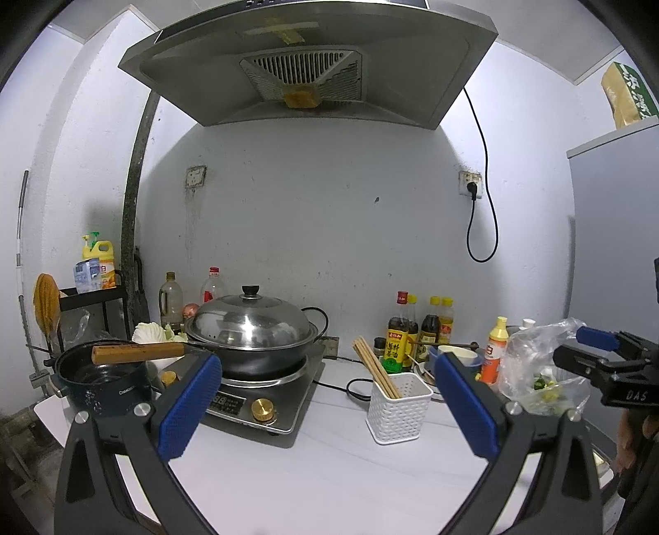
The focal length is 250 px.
> What's the depth of point (373, 274) in this frame?
[A] 1.52 m
[B] 0.81 m
[C] 2.85 m
B
> Work out how far point (519, 153) is from the camera's viewpoint.
[A] 0.33 m
[B] 0.68 m
B
> Quick one: depth of point (502, 159)?
[A] 0.70 m
[B] 0.34 m
A
> checking depth order, point (243, 227) or point (363, 377) nearer the camera?
[A] point (363, 377)
[B] point (243, 227)
A
> Depth of point (304, 165) from the viewer?
[A] 1.49 m
[B] 5.21 m
[C] 2.78 m
[D] 0.79 m
D
> How far off is point (448, 254) from whoever took this picture?
[A] 1.10 m
[B] 0.77 m
[C] 2.25 m
[D] 1.57 m
B
> Could you work out the distance between point (502, 159) and point (304, 165)?
[A] 0.75 m
[B] 0.41 m
[C] 1.38 m
A
> Tell me the distance between point (448, 254) and point (373, 274).
[A] 1.21 m
[B] 0.57 m
[C] 0.27 m
[D] 0.12 m
C
